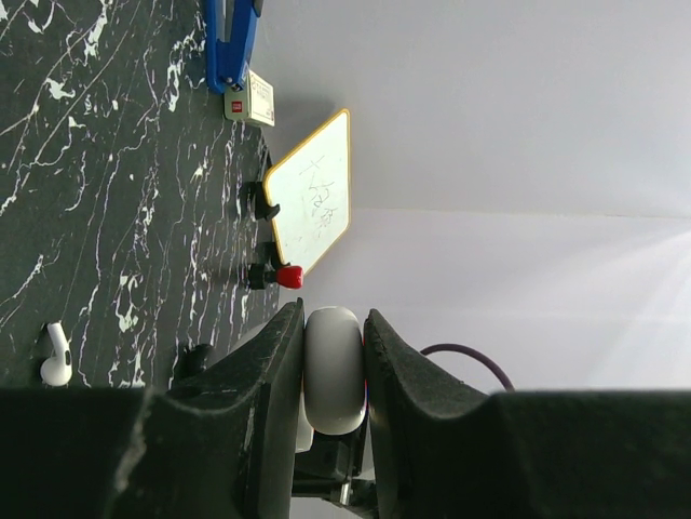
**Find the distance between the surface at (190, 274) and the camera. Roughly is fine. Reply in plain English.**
16 inches or so.

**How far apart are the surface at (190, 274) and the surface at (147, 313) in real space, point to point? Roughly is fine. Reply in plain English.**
Just about 3 inches.

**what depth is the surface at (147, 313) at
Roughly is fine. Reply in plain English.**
The camera is 13 inches from the surface at (147, 313).

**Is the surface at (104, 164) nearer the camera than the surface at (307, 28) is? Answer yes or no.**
Yes

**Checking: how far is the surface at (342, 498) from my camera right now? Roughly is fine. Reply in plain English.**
The depth is 11 inches.

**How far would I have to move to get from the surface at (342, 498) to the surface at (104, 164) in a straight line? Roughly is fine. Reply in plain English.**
approx 11 inches

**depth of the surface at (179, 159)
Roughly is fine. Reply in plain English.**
Depth: 15 inches.

